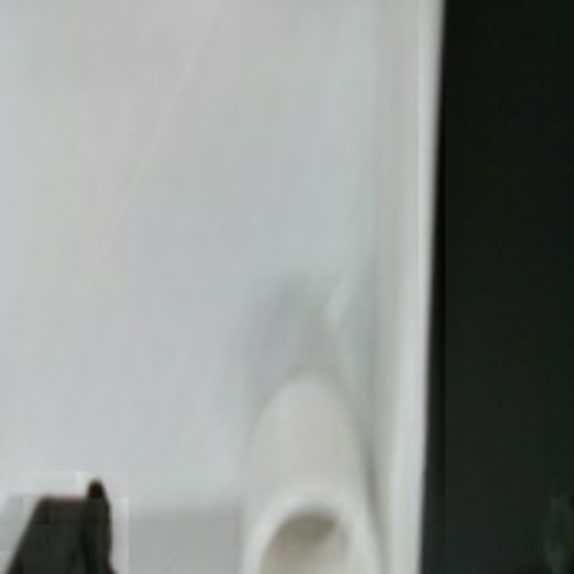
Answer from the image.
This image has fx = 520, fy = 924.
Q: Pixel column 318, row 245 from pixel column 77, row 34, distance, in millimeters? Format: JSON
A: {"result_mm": 66}
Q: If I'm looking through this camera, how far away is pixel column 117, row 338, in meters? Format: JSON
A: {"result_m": 0.140}
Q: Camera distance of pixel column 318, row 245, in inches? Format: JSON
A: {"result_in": 5.4}
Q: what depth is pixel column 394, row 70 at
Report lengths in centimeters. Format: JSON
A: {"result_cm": 12.8}
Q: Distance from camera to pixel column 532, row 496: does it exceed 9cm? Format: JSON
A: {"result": true}
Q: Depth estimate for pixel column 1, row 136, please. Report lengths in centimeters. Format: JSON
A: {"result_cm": 12.7}
